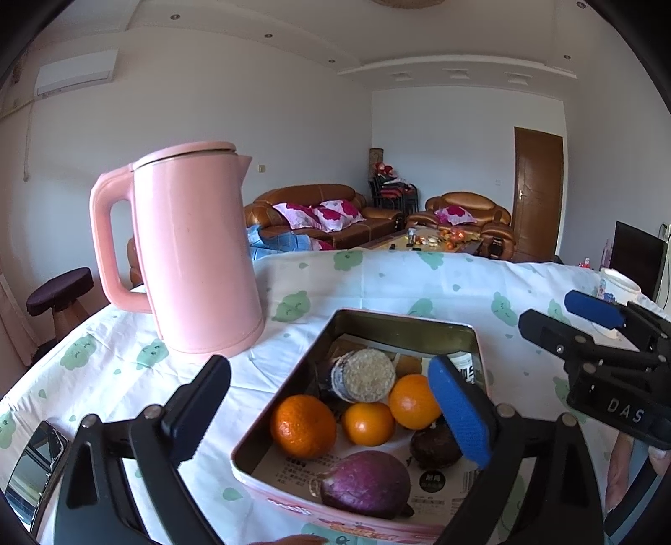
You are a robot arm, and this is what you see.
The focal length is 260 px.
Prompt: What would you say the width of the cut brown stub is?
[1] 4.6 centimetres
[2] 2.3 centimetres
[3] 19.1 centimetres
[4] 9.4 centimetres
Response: 1

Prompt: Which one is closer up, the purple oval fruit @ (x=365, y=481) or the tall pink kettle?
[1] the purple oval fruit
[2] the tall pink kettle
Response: 1

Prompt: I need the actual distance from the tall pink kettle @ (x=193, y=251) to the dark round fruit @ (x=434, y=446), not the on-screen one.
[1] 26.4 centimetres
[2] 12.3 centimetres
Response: 1

